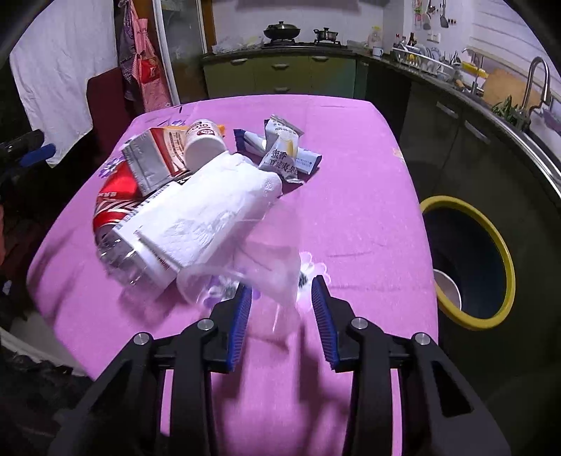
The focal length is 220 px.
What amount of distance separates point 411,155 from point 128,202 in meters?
1.120

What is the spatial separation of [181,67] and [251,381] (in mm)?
1679

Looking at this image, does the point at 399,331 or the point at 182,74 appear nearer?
the point at 399,331

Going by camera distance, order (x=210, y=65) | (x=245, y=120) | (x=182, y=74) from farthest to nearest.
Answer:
1. (x=210, y=65)
2. (x=182, y=74)
3. (x=245, y=120)

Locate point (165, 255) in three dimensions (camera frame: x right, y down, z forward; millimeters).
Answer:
(-73, 15, 126)

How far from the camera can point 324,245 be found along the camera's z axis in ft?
0.615

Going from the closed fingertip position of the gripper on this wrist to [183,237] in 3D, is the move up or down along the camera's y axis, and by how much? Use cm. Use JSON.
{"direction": "up", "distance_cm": 3.3}

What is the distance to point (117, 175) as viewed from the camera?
7.51 inches

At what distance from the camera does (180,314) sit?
152mm

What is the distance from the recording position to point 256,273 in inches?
6.82

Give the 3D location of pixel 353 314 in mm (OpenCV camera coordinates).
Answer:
(31, 35, 84)

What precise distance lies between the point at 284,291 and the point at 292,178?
0.405 feet

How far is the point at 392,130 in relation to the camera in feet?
3.362

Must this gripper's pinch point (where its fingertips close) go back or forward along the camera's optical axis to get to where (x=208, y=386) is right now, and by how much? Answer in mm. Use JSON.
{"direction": "back", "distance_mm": 76}

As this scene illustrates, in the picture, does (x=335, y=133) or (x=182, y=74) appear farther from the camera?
(x=182, y=74)

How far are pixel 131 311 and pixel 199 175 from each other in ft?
0.446

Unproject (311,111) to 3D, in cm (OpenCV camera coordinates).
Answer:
(6.2, -22.7, 36.3)

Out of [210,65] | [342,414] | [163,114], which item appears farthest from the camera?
[210,65]

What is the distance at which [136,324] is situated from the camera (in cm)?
14.4

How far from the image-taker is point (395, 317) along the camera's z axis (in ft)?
0.465

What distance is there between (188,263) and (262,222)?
0.091 m

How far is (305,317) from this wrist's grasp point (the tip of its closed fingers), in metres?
0.037

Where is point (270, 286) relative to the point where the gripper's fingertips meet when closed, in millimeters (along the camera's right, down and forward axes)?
(-8, 5, 36)

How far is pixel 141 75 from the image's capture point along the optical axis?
819 millimetres

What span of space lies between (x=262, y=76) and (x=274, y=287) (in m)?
1.830

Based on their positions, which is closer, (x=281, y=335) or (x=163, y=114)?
(x=281, y=335)

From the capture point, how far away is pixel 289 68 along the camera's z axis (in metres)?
1.377
